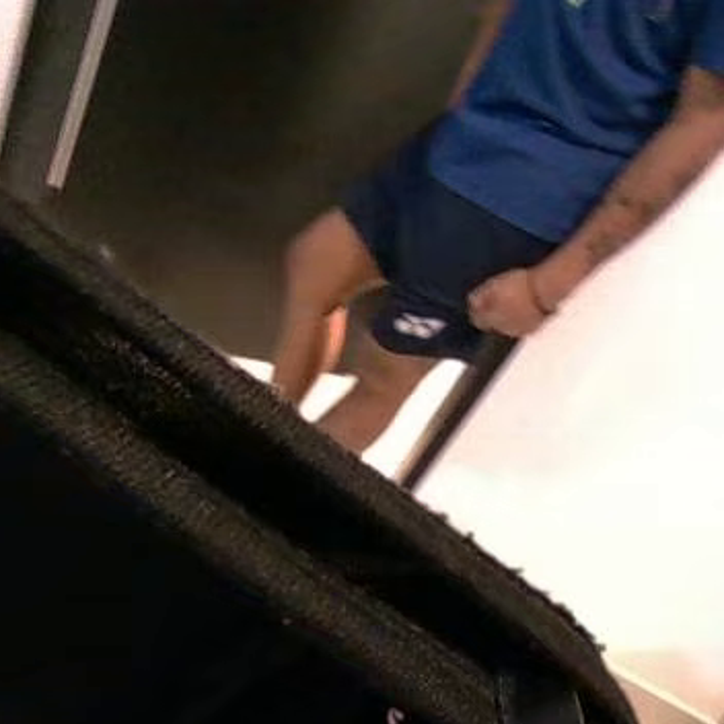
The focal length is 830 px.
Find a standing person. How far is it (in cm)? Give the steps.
Position in the image: (560, 122)
Edge pixels: (452, 104), (618, 252)
Apparent span = √((618 - 452)² + (252 - 104)²) = 222 px
Actual span ≈ 26.1 cm
Depth = focal length · actual span / apparent span = 830 · 26.1 / 222 = 97.6 cm
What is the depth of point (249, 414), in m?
0.075
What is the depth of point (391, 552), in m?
0.080
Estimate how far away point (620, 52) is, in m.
0.876
